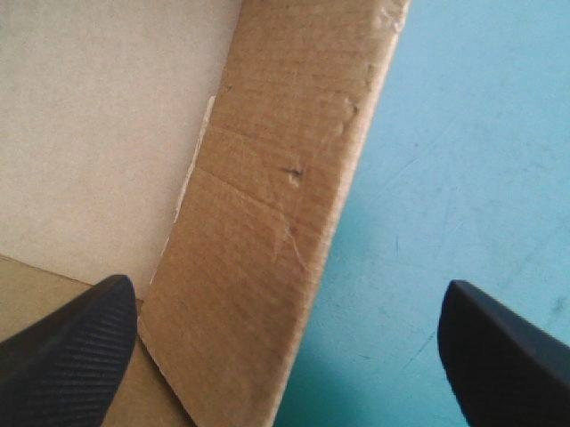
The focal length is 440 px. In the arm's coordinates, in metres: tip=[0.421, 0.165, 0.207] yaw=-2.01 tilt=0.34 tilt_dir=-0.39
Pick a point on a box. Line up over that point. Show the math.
Box: at (98, 173)
Spot straight below the gripper: (288, 295)
Error right in the image: about -0.102 m
Error up in the image: about 0.037 m
Image right, in the arm's axes = (cos(yaw), sin(yaw)) = (cos(-2.01), sin(-2.01)) = (-0.425, -0.905)
Image up, in the arm's axes = (-sin(yaw), cos(yaw)) = (0.905, -0.425)
Move = error right * image right + error up * image up = -0.102 * (-0.425, -0.905) + 0.037 * (0.905, -0.425) = (0.077, 0.077) m
Target = tip + move = (0.421, 0.165) + (0.077, 0.077) = (0.498, 0.242) m
Length of the move = sqrt(0.077^2 + 0.077^2) = 0.109 m
Lined up before moving (within 0.02 m)? 0.109 >= 0.02, so no
